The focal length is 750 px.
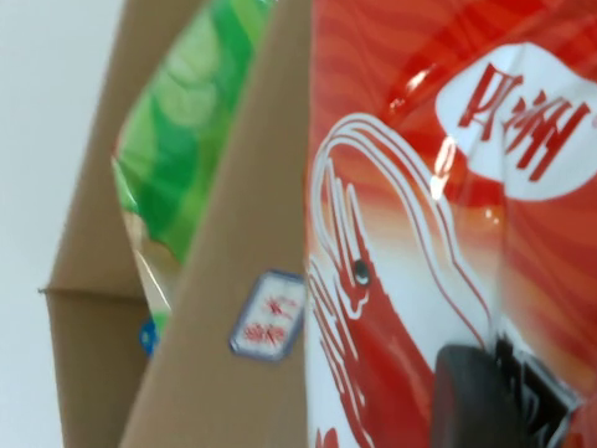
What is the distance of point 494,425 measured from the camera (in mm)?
87

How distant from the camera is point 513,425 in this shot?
8.7 cm

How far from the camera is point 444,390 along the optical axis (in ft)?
0.334

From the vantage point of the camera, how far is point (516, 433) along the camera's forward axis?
0.280 feet

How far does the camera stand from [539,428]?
0.327ft
